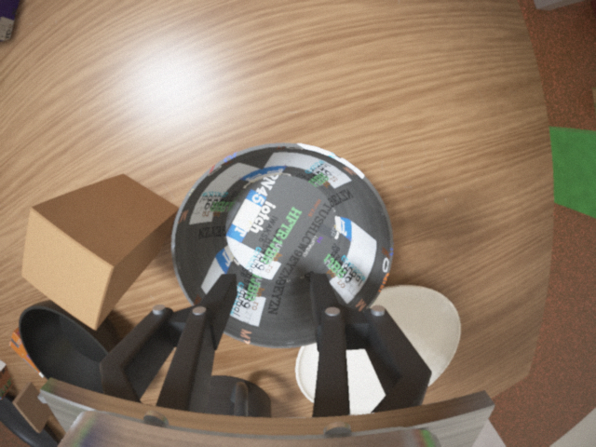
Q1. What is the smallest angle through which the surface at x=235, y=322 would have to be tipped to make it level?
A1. 73°

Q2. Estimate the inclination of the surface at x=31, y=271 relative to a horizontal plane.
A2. 0°

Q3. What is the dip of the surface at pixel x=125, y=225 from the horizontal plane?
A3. 90°

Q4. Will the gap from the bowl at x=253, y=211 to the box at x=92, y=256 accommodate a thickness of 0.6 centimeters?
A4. yes

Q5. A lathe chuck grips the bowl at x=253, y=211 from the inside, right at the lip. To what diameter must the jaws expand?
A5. 11.9 centimeters

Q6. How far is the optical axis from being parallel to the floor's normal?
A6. 18°

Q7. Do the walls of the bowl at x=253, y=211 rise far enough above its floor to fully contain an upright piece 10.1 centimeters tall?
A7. no

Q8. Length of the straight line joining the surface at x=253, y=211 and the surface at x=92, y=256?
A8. 11.3 centimeters

